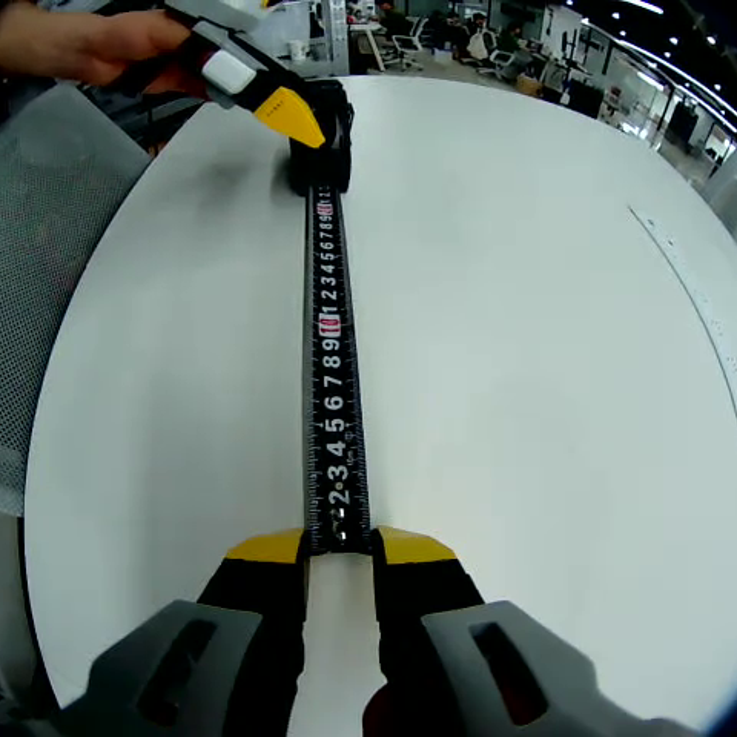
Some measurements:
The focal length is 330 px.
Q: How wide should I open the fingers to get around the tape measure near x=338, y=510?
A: 2.3 cm.
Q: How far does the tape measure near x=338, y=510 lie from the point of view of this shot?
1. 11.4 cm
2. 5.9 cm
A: 1
